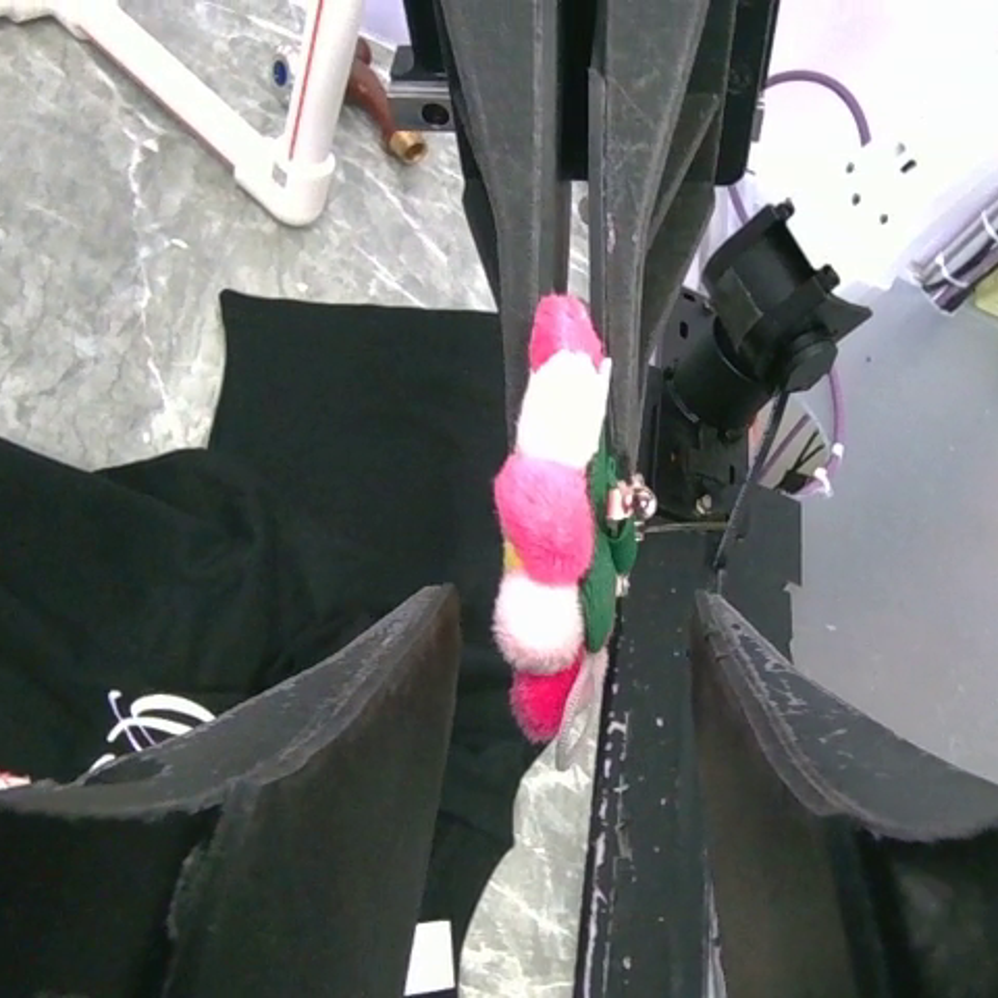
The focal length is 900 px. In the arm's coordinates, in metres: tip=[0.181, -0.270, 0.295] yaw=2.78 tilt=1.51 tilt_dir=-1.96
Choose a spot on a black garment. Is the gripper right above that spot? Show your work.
Black garment: at (362, 421)
Where the gripper would land: (572, 609)
Gap right in the picture ≈ -0.022 m
Gap up in the picture ≈ 0.241 m
Picture right, in the arm's axes = (cos(yaw), sin(yaw)) = (cos(2.78), sin(2.78)) = (-0.935, 0.354)
Picture up, in the arm's axes = (-sin(yaw), cos(yaw)) = (-0.354, -0.935)
Move = gap right * picture right + gap up * picture up = -0.022 * (-0.935, 0.354) + 0.241 * (-0.354, -0.935) = (-0.065, -0.233) m
Goal = tip + move = (0.181, -0.270) + (-0.065, -0.233) = (0.116, -0.503) m
Length of the move = sqrt((-0.065)^2 + (-0.233)^2) = 0.242 m
Lined up (within 0.02 m)? 0.242 >= 0.02, so no
